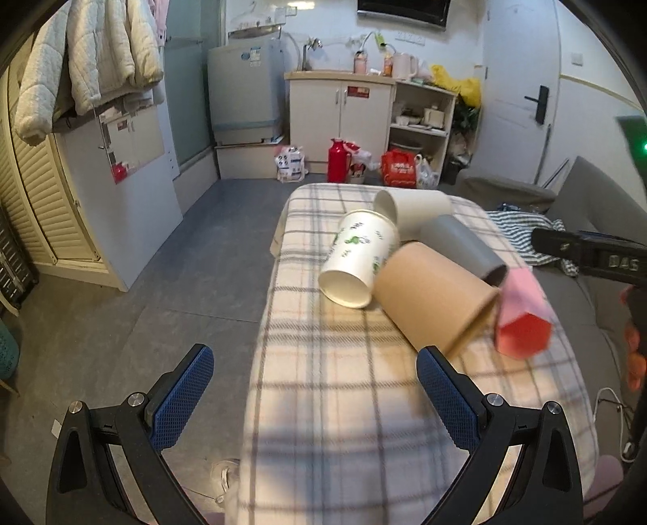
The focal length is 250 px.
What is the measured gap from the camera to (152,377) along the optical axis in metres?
0.65

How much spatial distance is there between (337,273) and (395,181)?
1598mm

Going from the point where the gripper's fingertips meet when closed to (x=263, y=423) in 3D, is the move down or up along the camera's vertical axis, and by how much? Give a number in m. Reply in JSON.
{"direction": "down", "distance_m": 0.077}

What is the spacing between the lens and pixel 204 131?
56.87 inches

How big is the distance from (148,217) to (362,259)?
122.8 centimetres

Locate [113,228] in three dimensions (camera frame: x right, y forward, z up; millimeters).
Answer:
(-857, 795, 204)

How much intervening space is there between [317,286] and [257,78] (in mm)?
1657

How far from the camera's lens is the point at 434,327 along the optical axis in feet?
0.52

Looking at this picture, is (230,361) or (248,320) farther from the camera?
(248,320)

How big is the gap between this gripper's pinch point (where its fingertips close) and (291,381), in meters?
0.08

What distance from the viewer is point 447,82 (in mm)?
1269

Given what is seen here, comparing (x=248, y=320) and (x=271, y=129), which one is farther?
(x=271, y=129)

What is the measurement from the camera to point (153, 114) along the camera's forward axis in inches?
33.86

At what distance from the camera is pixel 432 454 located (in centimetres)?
14.1

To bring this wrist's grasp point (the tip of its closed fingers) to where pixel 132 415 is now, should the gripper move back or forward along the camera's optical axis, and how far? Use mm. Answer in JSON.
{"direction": "back", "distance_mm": 77}

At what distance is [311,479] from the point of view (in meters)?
0.13

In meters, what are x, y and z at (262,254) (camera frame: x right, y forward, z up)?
(-0.238, 1.118, 0.099)

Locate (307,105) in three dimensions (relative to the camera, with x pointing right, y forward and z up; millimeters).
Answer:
(-45, 1424, 1182)

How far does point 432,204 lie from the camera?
0.949ft

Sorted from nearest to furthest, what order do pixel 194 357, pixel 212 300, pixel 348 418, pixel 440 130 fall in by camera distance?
pixel 194 357, pixel 348 418, pixel 212 300, pixel 440 130

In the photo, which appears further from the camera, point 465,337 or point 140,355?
point 140,355

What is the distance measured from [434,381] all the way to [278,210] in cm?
140.9

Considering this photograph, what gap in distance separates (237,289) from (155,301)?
37.1cm

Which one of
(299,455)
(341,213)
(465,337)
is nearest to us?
(299,455)

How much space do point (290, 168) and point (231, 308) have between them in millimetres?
1155

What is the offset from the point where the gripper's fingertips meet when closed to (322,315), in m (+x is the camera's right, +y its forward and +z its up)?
(0.008, 0.108, -0.003)

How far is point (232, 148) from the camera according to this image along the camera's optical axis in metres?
1.60
